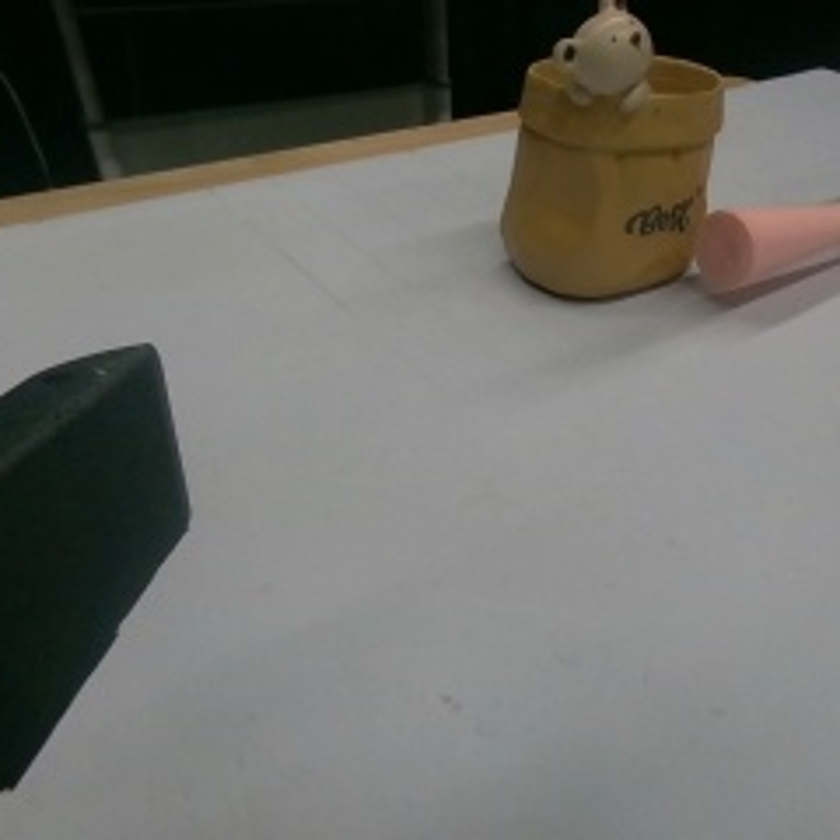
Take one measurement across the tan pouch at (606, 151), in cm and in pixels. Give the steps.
Actual span: about 7.4 cm
Opposite edges: (520, 136), (710, 171)
Span in pixels = sqrt((710 - 520)^2 + (171 - 136)^2) = 193 px
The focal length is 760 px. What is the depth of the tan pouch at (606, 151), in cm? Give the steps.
Depth = focal length * actual span / span in pixels = 760 * 7.4 / 193 = 29.1 cm
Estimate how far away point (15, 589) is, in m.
0.061
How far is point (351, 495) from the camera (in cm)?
21.1
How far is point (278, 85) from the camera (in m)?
1.617
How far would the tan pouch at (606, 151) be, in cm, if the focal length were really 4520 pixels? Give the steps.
Depth = focal length * actual span / span in pixels = 4520 * 7.4 / 193 = 173.3 cm
